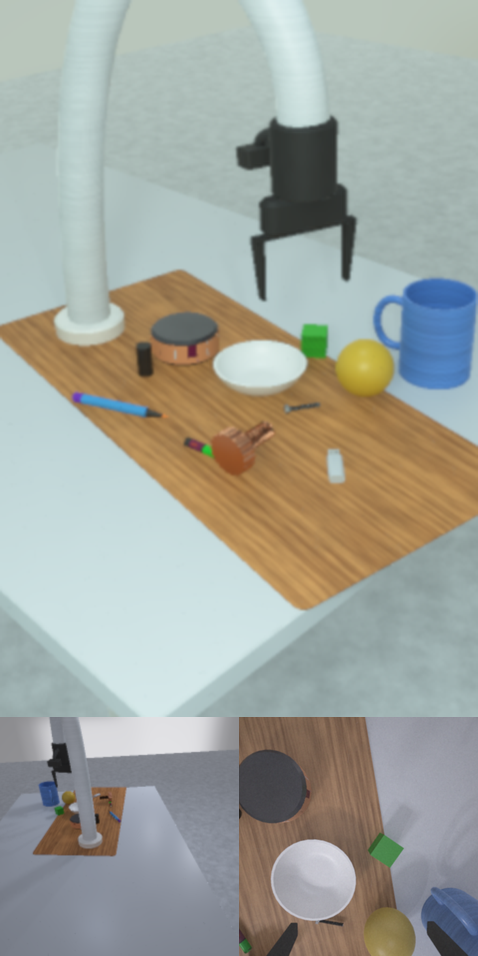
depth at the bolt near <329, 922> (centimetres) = 24.1
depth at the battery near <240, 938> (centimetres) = 23.4
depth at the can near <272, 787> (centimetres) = 18.8
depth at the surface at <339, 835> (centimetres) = 23.4
